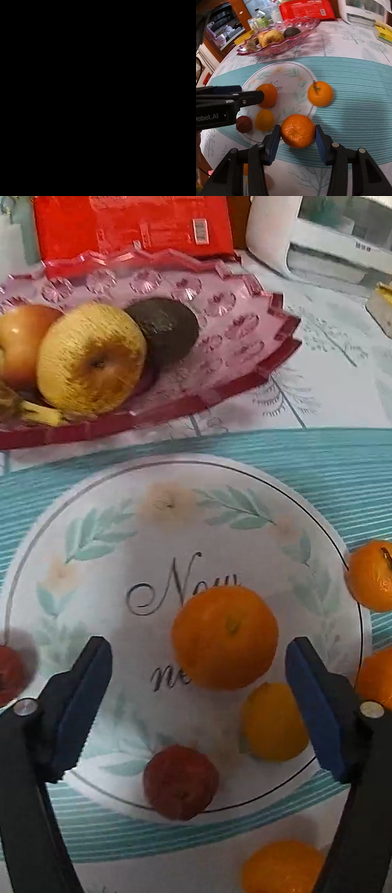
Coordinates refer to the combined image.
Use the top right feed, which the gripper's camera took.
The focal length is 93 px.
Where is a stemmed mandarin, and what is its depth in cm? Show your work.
Location: (319, 93)
Endpoints: (320, 80), (320, 107)
Apparent size = 107 − 80 = 27 px
Real size ≈ 3.8 cm
Distance = focal length × real size / apparent size = 93 × 3.8 / 27 = 13.1 cm
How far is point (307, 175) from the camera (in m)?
0.10
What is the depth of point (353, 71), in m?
0.16
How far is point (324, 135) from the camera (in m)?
0.09
